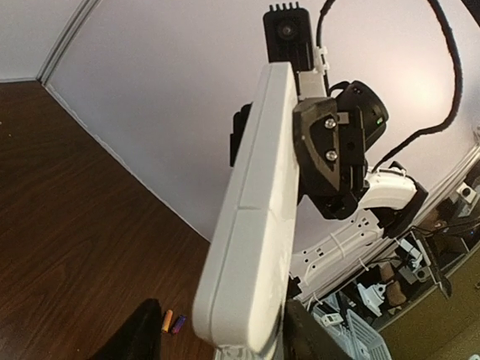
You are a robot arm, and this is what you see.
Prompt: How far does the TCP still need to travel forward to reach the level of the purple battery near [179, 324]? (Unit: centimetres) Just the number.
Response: 20.3

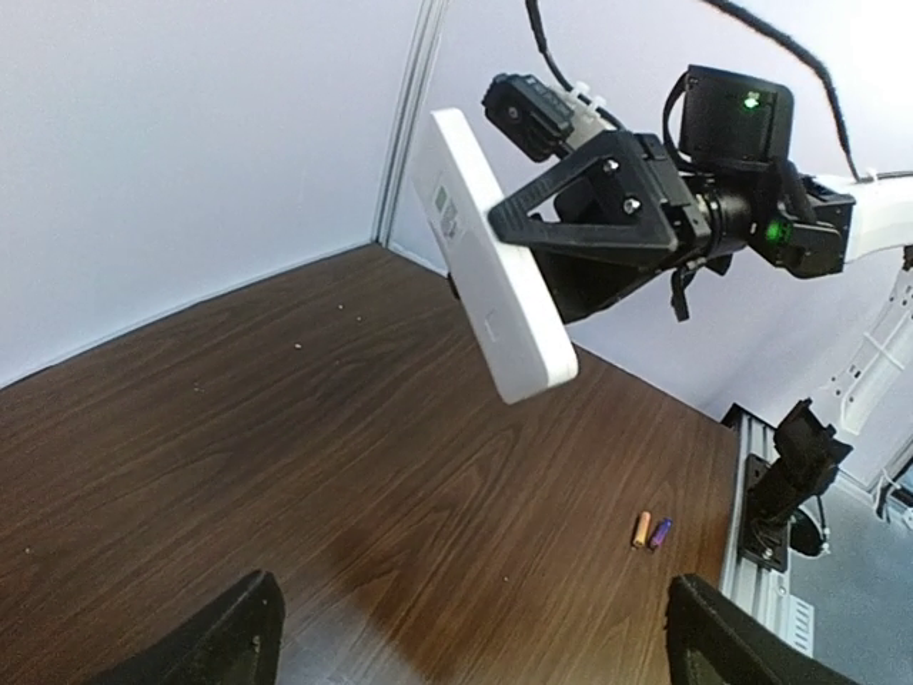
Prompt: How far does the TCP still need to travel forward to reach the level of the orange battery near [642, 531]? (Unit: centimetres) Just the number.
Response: 26.5

